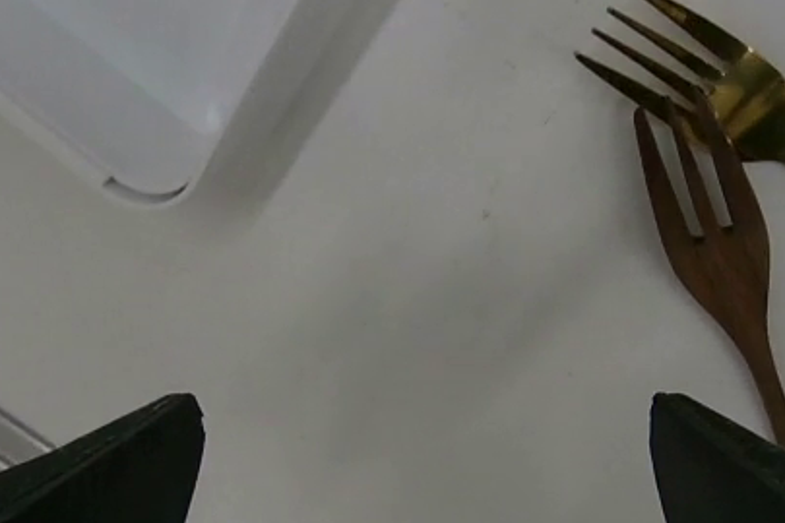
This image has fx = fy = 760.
Q1. Tell me how much farther the gripper must advance to line up with the copper fork at column 720, row 250. [cm] Just the number.
A1. 5.4

Q2. Please find the distance between the tray at column 289, row 66 and the gripper's fingertips. [cm] Just the number.
A2. 10.0

Q3. Does the ray from the fingers go within 4.3 centimetres of the gold fork at column 751, row 95?
A3. No.

Q4. lateral offset of the copper fork at column 720, row 250 from the gripper fingers (cm)?
A4. right: 7.5

